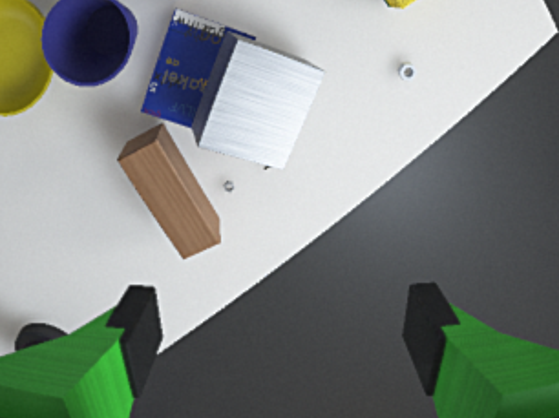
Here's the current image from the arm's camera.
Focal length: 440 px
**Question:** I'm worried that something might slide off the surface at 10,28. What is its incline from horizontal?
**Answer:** Approximately 2°

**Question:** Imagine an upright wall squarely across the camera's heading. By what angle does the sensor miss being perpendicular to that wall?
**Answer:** Approximately 29°

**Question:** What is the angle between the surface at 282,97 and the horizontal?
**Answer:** Approximately 10°

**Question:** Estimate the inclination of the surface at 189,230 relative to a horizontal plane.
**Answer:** Approximately 0°

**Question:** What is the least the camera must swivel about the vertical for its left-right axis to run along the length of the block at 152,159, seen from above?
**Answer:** Approximately 65°

